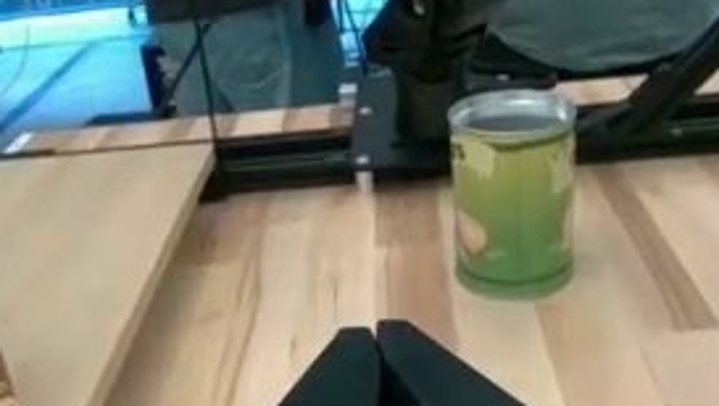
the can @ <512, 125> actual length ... 113 mm
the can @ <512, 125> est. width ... 62 mm
